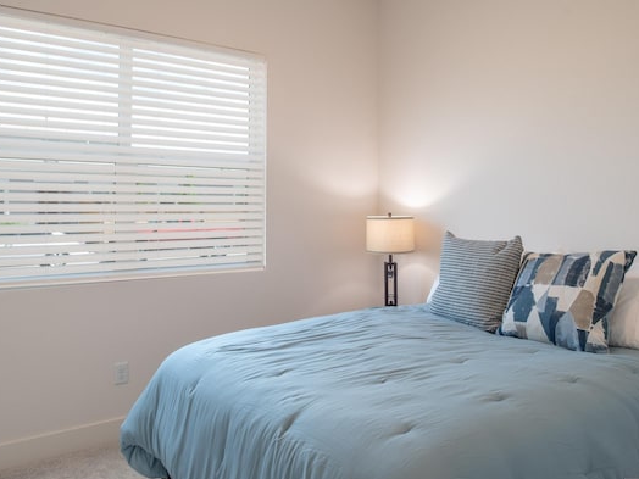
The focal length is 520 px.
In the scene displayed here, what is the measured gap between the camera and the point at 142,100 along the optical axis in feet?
9.71

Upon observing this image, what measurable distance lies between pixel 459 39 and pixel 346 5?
910 millimetres

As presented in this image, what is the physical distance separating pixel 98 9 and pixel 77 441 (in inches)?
90.7

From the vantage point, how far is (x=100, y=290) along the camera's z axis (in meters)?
2.83

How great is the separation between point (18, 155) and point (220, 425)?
72.2 inches

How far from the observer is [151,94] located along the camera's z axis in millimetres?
2983

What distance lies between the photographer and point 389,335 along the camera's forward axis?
7.49ft

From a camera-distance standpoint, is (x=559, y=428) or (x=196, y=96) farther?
(x=196, y=96)

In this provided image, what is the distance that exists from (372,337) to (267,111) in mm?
1778

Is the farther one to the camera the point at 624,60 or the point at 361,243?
the point at 361,243

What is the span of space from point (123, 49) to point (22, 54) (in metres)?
0.51

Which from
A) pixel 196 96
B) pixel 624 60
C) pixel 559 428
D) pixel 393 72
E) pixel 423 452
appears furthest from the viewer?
pixel 393 72

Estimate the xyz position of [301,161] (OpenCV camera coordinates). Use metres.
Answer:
(-0.12, -0.53, 3.56)

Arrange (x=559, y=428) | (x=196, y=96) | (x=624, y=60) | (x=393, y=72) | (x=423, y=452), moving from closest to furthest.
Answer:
(x=423, y=452), (x=559, y=428), (x=624, y=60), (x=196, y=96), (x=393, y=72)

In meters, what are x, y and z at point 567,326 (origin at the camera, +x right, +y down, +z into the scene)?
(1.00, 0.35, 2.11)

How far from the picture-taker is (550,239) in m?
2.83

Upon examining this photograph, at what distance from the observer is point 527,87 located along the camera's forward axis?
9.66ft

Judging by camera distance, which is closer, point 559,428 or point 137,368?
point 559,428

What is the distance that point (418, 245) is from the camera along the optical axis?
145 inches

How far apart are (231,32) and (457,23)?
4.72 ft

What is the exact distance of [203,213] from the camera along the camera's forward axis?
3211 millimetres

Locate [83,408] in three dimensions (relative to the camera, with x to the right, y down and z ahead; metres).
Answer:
(-1.27, 0.91, 2.79)

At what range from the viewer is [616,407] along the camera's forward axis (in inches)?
63.5
